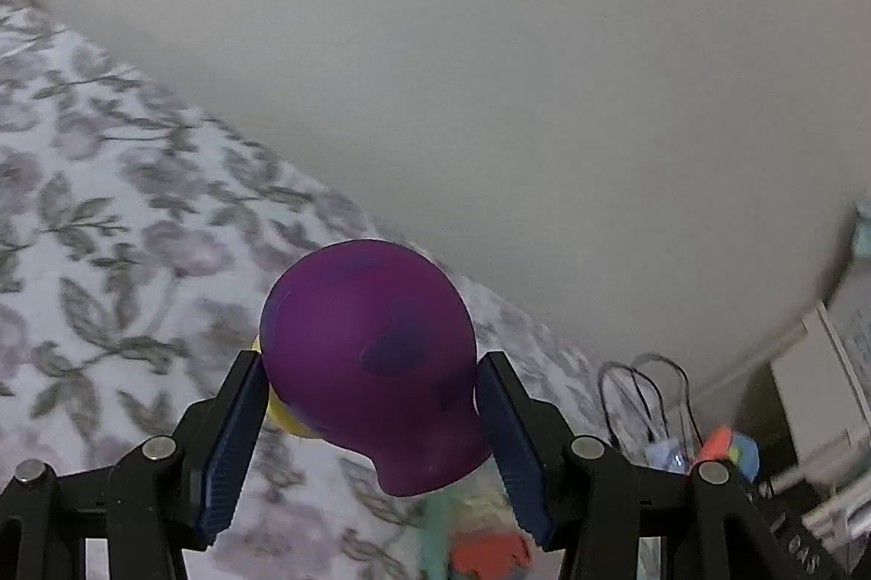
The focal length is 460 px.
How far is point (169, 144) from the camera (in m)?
0.367
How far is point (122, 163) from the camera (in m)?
0.327
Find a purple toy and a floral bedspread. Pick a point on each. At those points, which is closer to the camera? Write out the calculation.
Purple toy: at (368, 345), depth ≈ 10.1 cm
Floral bedspread: at (27, 251), depth ≈ 23.9 cm
Depths: 10.1 < 23.9
Closer to the camera: purple toy
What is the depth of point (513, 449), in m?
0.079
